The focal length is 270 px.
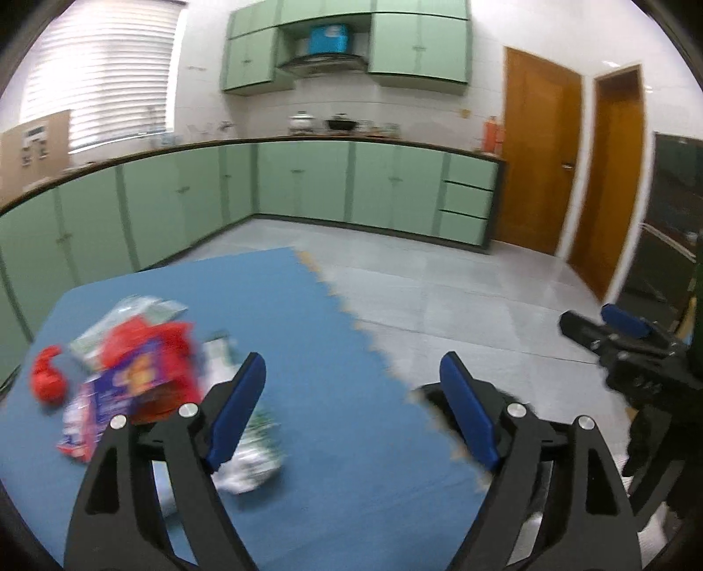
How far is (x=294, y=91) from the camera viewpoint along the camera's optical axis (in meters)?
2.26

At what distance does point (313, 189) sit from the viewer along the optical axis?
7.217 ft

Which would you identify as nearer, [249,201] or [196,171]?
[196,171]

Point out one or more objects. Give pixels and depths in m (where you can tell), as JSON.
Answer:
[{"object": "blue counter", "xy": [330, 343], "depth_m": 0.286}, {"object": "small red scrap", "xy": [46, 380]}]

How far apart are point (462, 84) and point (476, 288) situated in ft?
5.31

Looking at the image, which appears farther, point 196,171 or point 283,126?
point 283,126

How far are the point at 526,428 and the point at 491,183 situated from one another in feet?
7.01

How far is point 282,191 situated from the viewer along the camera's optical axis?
2.29m

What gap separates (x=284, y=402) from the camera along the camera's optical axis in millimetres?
216

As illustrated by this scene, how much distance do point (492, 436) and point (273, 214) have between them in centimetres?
260.6

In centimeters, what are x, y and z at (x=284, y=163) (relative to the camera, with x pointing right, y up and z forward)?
(-61.6, 110.7, 214.9)

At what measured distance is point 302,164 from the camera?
2.12 metres

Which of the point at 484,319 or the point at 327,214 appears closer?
the point at 484,319

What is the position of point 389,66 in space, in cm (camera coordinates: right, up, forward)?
(27.9, 178.6, 160.9)

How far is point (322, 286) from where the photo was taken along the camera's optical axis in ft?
1.25

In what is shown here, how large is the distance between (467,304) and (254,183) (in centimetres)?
210.8

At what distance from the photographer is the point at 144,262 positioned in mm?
1331

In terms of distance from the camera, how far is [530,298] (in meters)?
1.47
